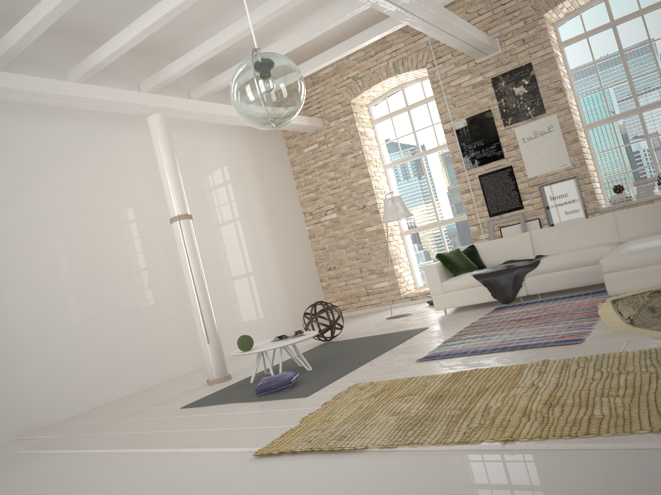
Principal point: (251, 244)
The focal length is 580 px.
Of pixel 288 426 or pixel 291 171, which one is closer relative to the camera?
pixel 288 426

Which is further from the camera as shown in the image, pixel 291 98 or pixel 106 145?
pixel 106 145

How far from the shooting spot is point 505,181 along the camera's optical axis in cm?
872

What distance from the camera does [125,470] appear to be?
3.72 metres

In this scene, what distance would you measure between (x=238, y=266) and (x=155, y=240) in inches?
67.7

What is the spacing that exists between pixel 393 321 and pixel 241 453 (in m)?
5.06

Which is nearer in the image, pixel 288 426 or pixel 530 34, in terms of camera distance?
pixel 288 426

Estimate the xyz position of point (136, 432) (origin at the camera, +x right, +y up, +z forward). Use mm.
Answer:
(-946, -1556, 4749)

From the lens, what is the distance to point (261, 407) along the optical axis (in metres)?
4.53

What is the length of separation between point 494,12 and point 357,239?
4.19 metres

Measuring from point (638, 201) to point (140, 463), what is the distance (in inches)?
290

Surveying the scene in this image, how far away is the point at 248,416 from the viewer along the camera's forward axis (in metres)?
4.34

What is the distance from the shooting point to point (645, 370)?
307cm

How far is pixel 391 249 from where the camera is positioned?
33.1ft

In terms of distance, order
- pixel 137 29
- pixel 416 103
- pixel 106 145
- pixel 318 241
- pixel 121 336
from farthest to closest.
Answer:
pixel 318 241 → pixel 416 103 → pixel 106 145 → pixel 121 336 → pixel 137 29

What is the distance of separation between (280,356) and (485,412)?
275 centimetres

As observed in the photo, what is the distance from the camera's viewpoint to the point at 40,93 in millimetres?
6167

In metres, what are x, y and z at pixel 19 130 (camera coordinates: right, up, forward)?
(-2.76, 1.36, 6.86)

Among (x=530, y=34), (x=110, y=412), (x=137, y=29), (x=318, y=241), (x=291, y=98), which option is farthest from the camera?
(x=318, y=241)

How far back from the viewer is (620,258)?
5.22 metres

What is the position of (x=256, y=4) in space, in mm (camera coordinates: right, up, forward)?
(76, 3380, 8079)

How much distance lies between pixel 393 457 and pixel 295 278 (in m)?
7.65

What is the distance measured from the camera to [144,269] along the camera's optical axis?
7818 millimetres
